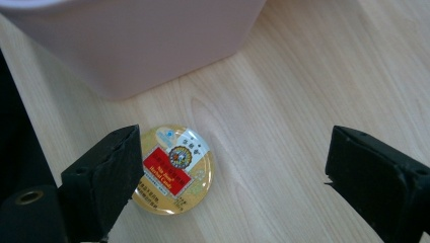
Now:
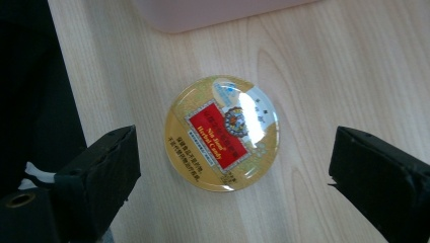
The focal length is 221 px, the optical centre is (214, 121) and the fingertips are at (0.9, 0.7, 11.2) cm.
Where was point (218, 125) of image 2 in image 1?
[165, 163]
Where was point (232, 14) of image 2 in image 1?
[167, 76]
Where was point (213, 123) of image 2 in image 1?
[161, 161]
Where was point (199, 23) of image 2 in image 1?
[141, 89]
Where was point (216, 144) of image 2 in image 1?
[166, 177]
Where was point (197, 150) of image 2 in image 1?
[152, 185]
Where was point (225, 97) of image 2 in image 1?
[167, 141]
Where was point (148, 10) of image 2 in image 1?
[100, 88]
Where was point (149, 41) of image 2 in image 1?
[105, 107]
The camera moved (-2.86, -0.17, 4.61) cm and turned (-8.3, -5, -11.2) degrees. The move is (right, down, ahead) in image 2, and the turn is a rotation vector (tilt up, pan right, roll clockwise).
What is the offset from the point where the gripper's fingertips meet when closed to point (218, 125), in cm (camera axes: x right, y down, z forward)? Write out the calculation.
Match in image 1: (165, 163)
Lens distortion: small
Corrected for the turn = (165, 163) rotated by (8.3, 5, 11.2) degrees = (181, 122)
Shift in x = 181 - 218 = -37 px
Pixels from centre = 181 - 214 = -33 px
Depth = (focal length * move right - pixels from centre * move ahead) / shift = (221 * (-2.86) - (-33) * 4.61) / (-37) = (-632.06 - (-152.13)) / (-37) = -479.93 / (-37) = 13.0 cm
Right of the camera = (x - centre x) * depth / focal length = (218 - 214) * 13.0 / 221 = 0.2 cm
Down from the camera = (y - centre y) * depth / focal length = (125 - 121) * 13.0 / 221 = 0.2 cm
Offset = (right, down, depth) - fingertips = (0.2, 0.2, 13.0) - (0.9, 0.7, 11.2) = (-0.7, -0.5, 1.8) cm
If I closed now, would that point be between the fingertips? no
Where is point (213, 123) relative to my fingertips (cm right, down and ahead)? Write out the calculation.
Match in image 1: (161, 161)
Lens distortion: small
Corrected for the turn = (161, 161) rotated by (8.3, 5, 11.2) degrees = (178, 120)
Shift in x = 178 - 213 = -35 px
Pixels from centre = 178 - 214 = -36 px
Depth = (focal length * move right - pixels from centre * move ahead) / shift = (221 * (-2.86) - (-36) * 4.61) / (-35) = (-632.06 - (-165.96)) / (-35) = -466.1 / (-35) = 13.3 cm
Right of the camera = (x - centre x) * depth / focal length = (213 - 214) * 13.3 / 221 = -0.1 cm
Down from the camera = (y - centre y) * depth / focal length = (123 - 121) * 13.3 / 221 = 0.1 cm
Offset = (right, down, depth) - fingertips = (-0.1, 0.1, 13.3) - (0.9, 0.7, 11.2) = (-1.0, -0.6, 2.1) cm
If I closed now, would that point be between the fingertips? no
